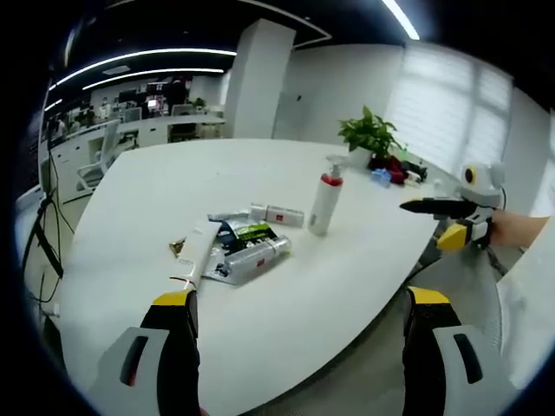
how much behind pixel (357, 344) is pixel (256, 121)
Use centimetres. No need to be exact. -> 241
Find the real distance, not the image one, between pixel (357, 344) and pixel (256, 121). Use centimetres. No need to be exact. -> 302
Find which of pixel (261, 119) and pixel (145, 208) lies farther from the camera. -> pixel (261, 119)
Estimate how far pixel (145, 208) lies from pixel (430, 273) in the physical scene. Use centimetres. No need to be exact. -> 66
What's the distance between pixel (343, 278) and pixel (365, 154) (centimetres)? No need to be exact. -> 89
